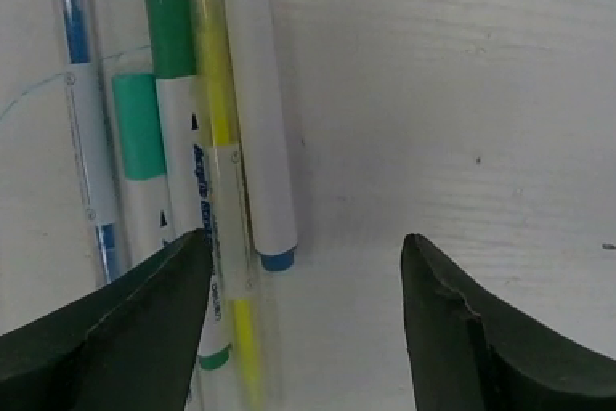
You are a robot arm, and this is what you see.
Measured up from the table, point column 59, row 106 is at 0.0in.
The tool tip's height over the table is 1.8in.
